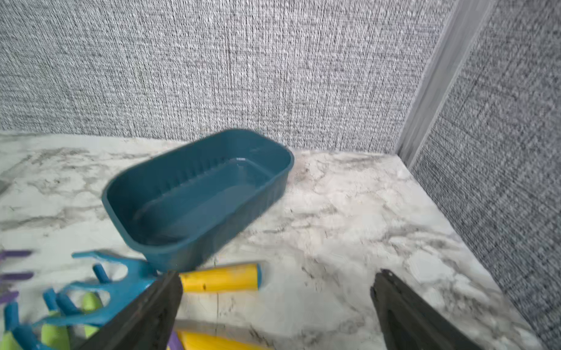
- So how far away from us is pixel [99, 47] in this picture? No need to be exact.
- Pixel [99, 47] sits about 38 cm away.
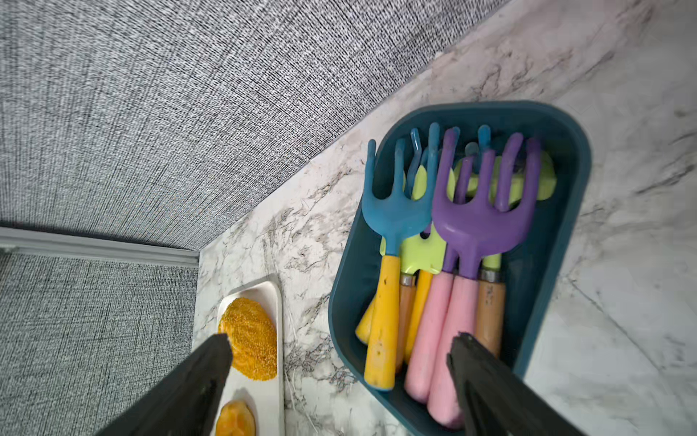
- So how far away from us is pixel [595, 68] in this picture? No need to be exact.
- Pixel [595, 68] sits about 21 cm away.
